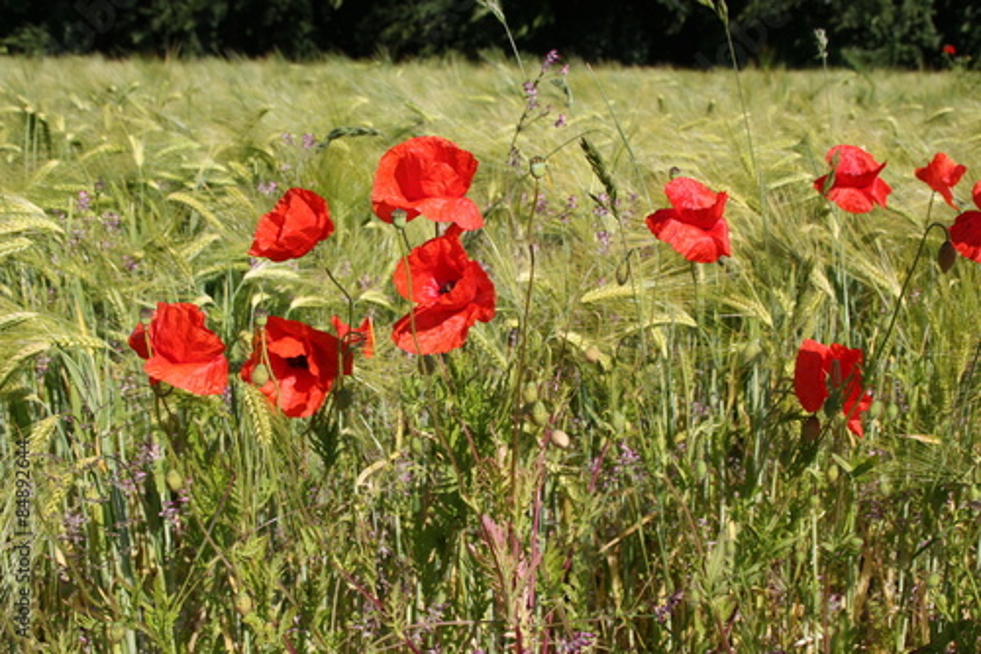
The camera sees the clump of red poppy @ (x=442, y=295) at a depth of 1.086 m.
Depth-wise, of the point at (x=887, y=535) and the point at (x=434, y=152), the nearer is the point at (x=434, y=152).
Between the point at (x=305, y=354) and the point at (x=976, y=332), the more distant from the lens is the point at (x=976, y=332).
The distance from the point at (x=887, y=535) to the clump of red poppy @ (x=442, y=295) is 0.507 m.
